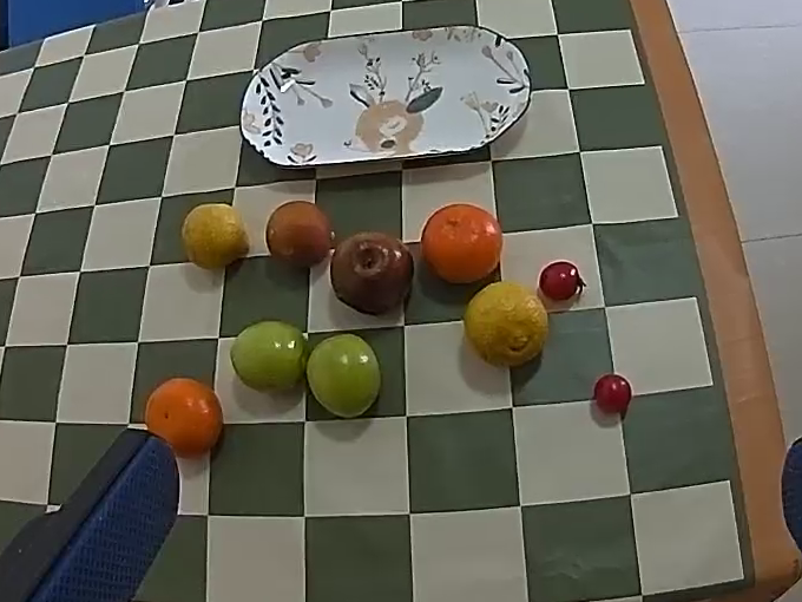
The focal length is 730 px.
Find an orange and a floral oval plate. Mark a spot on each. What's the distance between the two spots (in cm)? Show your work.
Orange: pixel (461, 242), depth ≈ 54.0 cm
Floral oval plate: pixel (415, 93), depth ≈ 66.2 cm
Difference in the image plane ≈ 14.1 cm
Depth difference = 66.2 - 54.0 = 12.2 cm
Straight-line distance = sqrt(difference in the image plane^2 + depth difference^2) = sqrt(14.1^2 + 12.2^2) = 18.6 cm
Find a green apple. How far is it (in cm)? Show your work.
Location: (343, 371)
Opposite edges: (326, 339), (363, 413)
Apparent span = sqrt((363 - 326)^2 + (413 - 339)^2) = 83 px
Actual span ≈ 5.9 cm
Depth = focal length * actual span / apparent span = 730 * 5.9 / 83 = 51.9 cm
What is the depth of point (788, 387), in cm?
118.0
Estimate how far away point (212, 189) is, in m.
0.636
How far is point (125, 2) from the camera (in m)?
1.145
